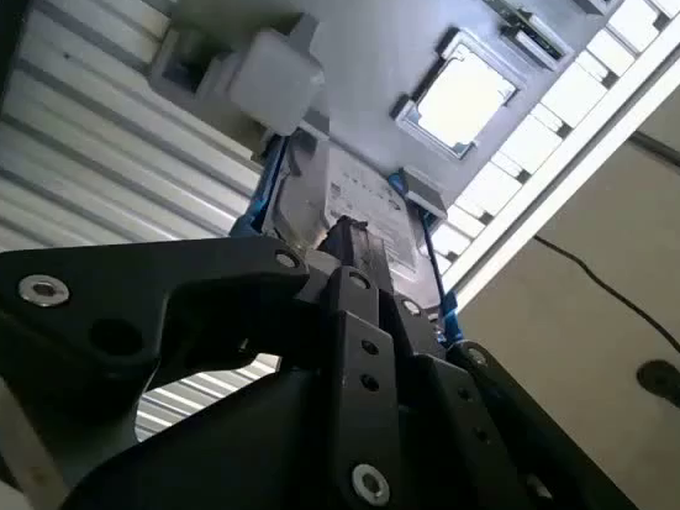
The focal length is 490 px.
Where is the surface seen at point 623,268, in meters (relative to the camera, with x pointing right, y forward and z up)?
(0.784, 1.344, -0.038)

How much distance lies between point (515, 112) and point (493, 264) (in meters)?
0.124

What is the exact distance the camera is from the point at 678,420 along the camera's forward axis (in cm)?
167.7

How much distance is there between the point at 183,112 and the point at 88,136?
0.227ft

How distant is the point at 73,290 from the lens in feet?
0.242

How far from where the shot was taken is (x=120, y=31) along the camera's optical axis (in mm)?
298

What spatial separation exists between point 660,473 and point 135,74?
2.270 m

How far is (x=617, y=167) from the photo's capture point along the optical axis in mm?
1195

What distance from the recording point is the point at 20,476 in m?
0.067

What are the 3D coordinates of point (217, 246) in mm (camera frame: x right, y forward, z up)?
(-26, 103, 2)

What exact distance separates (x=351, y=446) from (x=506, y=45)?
11.49 inches

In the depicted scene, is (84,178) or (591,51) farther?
(84,178)

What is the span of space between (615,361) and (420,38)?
5.074ft

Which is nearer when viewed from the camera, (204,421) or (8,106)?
(204,421)

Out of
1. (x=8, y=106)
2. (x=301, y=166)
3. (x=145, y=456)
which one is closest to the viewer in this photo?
(x=145, y=456)

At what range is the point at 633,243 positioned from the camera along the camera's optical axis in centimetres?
130.4

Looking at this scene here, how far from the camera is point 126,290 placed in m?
0.079

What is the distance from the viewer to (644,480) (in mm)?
1874

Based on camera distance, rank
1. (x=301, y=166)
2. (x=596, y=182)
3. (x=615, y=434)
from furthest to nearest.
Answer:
(x=615, y=434) → (x=596, y=182) → (x=301, y=166)

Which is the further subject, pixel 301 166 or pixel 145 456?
pixel 301 166

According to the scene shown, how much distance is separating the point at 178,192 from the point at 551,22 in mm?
266

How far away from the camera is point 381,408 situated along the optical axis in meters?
0.080

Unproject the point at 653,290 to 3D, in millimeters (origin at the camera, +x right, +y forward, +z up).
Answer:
(895, 1385, -102)
